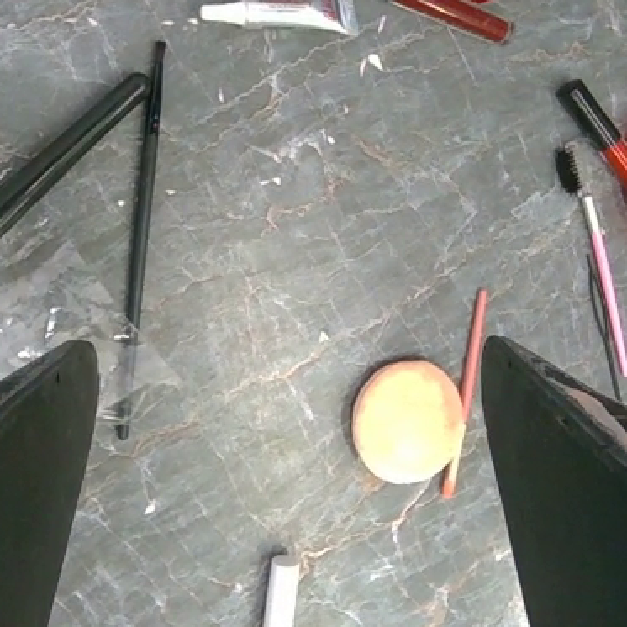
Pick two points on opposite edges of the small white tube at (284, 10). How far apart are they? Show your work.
Real size ≈ 6.3 cm
Edge pixels: (214, 4), (355, 16)
Apparent size = √((355 - 214)² + (16 - 4)²) = 142 px
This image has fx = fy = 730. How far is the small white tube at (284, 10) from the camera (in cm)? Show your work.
Distance = focal length · real size / apparent size = 730 · 6.3 / 142 = 32.4 cm
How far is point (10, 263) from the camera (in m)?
0.282
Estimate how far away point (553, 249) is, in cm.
37.9
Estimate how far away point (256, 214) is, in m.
0.319
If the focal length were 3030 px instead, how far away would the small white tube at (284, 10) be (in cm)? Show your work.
Distance = focal length · real size / apparent size = 3030 · 6.3 / 142 = 134.4 cm
